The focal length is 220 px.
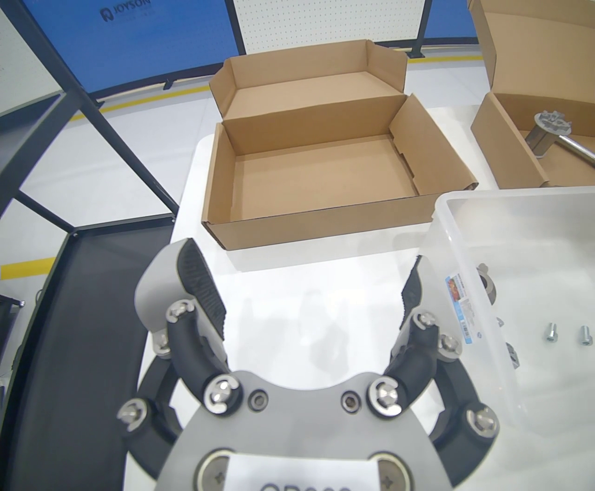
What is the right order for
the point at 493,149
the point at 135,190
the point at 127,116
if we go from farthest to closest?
the point at 127,116
the point at 135,190
the point at 493,149

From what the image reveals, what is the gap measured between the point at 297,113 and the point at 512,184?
32.4cm

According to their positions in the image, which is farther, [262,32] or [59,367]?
[262,32]

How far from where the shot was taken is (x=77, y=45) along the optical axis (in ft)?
4.719

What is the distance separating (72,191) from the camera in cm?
123.1

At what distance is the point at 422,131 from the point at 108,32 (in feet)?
7.585

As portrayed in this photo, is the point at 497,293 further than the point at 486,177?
No

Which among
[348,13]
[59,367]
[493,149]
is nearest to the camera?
[493,149]

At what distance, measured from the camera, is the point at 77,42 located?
55.98 inches

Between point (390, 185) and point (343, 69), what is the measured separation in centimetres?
33.1

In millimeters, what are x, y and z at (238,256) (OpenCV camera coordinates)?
(-73, 12, 308)

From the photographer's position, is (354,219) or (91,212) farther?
(91,212)

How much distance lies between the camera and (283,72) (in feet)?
1.563

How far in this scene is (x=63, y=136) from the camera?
1566mm

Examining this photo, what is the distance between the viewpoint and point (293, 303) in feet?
0.887

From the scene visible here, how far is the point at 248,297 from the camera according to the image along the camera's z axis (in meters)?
0.280

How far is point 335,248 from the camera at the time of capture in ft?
0.985

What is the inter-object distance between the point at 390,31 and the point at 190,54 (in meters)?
1.423

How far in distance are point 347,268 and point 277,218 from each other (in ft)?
0.360

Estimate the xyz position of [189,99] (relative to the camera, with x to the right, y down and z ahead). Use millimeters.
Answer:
(-750, -1085, 1584)

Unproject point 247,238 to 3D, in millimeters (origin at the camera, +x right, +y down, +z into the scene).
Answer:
(-57, -11, 289)

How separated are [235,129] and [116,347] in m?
0.479

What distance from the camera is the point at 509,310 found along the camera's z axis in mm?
234
